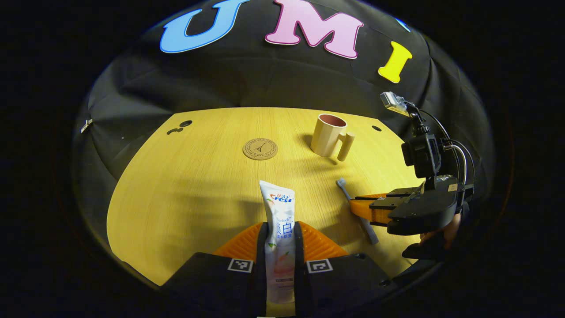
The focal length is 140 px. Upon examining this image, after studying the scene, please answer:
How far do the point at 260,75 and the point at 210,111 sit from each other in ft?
0.864

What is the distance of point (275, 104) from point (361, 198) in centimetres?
50.0

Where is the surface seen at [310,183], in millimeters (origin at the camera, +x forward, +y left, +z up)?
(289, -58, -48)

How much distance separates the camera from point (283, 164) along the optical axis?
0.321 metres

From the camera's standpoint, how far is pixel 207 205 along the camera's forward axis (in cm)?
22.6

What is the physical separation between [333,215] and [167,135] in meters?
0.566

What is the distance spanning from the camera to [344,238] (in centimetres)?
20.2

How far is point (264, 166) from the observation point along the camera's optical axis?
312 millimetres

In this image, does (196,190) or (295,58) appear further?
(295,58)

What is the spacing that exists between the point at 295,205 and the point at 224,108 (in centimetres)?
51.8

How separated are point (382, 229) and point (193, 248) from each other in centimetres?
35.7

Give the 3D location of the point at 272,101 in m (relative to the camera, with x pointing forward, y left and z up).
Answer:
(0.524, 0.044, 0.288)

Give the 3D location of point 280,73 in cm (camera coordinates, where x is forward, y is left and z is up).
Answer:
(41.3, 1.0, 37.1)

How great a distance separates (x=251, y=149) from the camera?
348 mm

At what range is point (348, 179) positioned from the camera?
30.8 cm

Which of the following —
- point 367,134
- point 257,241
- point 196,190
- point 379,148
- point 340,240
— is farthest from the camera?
point 367,134

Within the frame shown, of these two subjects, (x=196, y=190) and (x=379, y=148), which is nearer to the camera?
(x=196, y=190)

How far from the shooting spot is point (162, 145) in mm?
329

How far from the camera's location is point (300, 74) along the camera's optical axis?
0.425m

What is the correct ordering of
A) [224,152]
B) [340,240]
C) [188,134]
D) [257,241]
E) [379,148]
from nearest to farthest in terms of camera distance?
[257,241] → [340,240] → [224,152] → [188,134] → [379,148]

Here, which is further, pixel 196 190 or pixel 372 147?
pixel 372 147

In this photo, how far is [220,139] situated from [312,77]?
0.418 meters
